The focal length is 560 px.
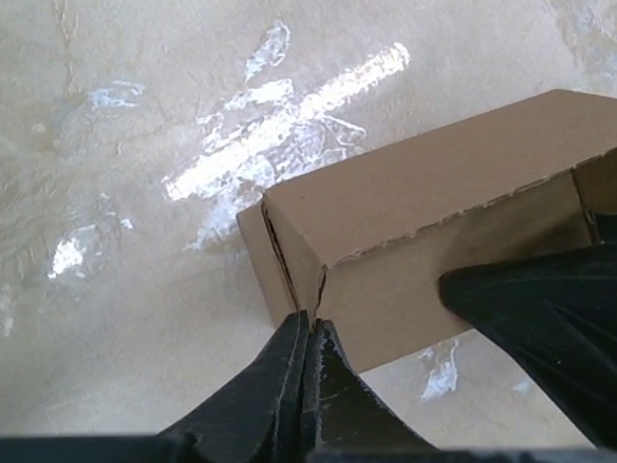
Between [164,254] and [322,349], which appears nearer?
[322,349]

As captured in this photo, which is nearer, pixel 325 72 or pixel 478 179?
pixel 478 179

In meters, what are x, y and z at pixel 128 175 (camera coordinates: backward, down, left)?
(-0.258, -0.025, 0.081)

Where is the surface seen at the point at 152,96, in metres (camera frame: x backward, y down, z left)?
(-0.260, -0.062, 0.071)

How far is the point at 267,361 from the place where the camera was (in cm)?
10.8

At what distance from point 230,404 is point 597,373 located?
10.5 centimetres

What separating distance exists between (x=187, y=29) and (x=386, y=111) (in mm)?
103

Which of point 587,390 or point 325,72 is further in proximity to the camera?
point 325,72

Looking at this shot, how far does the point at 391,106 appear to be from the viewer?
0.281 m

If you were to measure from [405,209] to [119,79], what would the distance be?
0.172 meters

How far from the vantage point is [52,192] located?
0.253 m

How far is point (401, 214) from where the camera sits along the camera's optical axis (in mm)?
140

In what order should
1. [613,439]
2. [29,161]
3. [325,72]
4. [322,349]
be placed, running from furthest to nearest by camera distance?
1. [325,72]
2. [29,161]
3. [613,439]
4. [322,349]

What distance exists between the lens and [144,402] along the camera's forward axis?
26.0 cm

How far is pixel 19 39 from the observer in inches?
9.84

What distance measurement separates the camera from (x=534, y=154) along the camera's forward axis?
0.156 meters

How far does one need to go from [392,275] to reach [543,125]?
6.8cm

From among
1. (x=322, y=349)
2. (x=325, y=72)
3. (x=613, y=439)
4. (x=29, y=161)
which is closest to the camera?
(x=322, y=349)

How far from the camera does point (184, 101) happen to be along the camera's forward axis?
0.862 ft

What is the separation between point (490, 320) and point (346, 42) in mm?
167

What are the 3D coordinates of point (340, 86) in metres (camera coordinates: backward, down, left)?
(-0.276, -0.072, -0.016)

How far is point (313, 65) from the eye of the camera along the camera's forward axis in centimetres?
27.4
